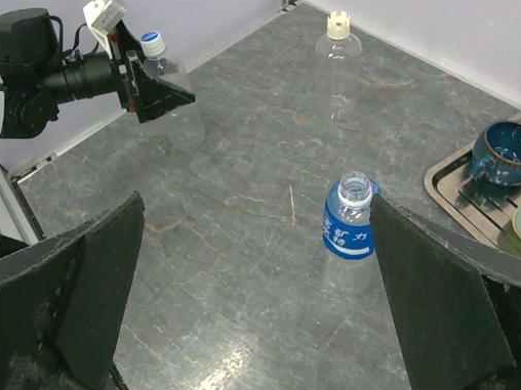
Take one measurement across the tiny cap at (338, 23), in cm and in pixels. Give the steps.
Actual size ≈ 3.7 cm
Edges: (338, 12), (338, 39)
Size in pixels = 39 − 12 = 27 px
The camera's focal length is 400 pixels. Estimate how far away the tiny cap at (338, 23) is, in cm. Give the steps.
Distance from the camera = focal length × actual size / size in pixels = 400 × 3.7 / 27 = 54.8 cm
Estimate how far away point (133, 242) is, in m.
0.138
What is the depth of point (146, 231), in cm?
60.3
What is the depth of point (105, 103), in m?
0.813
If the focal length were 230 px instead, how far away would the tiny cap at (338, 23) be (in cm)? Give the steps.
Distance from the camera = focal length × actual size / size in pixels = 230 × 3.7 / 27 = 31.5 cm
